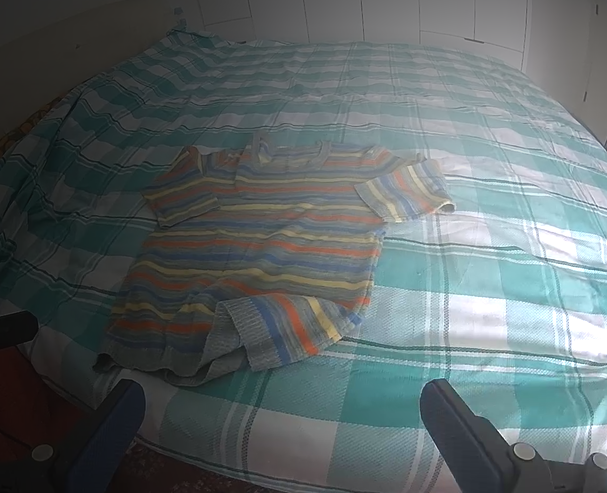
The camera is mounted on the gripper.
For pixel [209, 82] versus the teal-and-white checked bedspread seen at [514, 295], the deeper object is pixel [209, 82].
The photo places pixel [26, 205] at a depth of 21 inches.
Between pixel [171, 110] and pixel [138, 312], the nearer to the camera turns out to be pixel [138, 312].
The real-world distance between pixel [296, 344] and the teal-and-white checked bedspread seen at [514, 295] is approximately 11 inches.
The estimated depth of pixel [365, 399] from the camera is 11 inches.
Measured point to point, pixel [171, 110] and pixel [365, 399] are 38 inches apart.
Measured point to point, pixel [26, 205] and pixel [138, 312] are 20 inches apart.
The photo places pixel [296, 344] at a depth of 12 inches.
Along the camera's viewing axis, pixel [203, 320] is 13 inches out.
